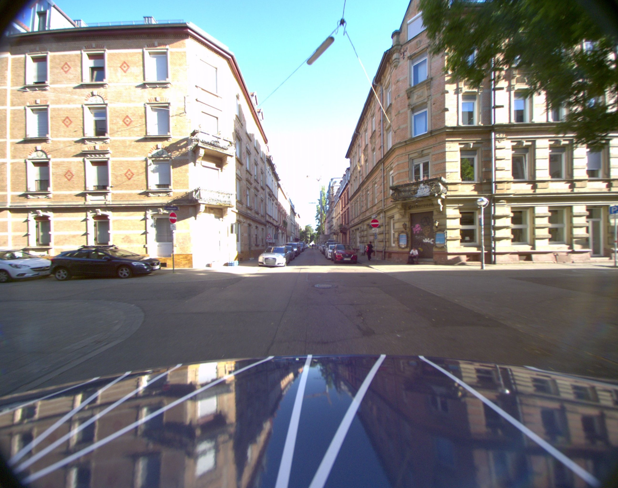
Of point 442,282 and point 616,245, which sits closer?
point 442,282

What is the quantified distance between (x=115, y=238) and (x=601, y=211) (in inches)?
1187

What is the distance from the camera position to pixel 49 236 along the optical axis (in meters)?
14.2

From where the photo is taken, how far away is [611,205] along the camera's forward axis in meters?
11.5

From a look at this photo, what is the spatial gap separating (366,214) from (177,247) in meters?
18.3

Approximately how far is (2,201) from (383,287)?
2284 centimetres

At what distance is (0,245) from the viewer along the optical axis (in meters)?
13.6

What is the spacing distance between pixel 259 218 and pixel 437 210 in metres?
16.8

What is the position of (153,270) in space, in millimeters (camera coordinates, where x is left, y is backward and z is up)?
(7800, -10833, -1213)

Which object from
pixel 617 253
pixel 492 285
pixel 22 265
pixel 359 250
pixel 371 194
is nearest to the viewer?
pixel 492 285

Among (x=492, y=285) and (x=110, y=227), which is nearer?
(x=492, y=285)

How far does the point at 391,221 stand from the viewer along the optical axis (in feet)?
57.5

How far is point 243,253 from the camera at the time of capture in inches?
715

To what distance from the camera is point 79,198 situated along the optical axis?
13.5 metres

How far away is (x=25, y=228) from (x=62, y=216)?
2533 mm

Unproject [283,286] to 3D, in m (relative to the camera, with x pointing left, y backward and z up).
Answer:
(1.03, -8.34, -1.54)

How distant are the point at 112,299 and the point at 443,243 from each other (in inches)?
631

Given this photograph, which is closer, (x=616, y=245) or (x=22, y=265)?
(x=22, y=265)

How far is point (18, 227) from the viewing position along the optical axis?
535 inches

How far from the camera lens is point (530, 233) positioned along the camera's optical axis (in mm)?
13437

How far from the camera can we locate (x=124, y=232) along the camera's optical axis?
13.5 metres

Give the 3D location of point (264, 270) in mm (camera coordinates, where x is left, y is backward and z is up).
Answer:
(2920, -13924, -1531)

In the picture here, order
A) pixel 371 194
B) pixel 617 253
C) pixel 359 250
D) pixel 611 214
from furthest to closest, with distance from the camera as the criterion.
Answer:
pixel 359 250
pixel 371 194
pixel 617 253
pixel 611 214
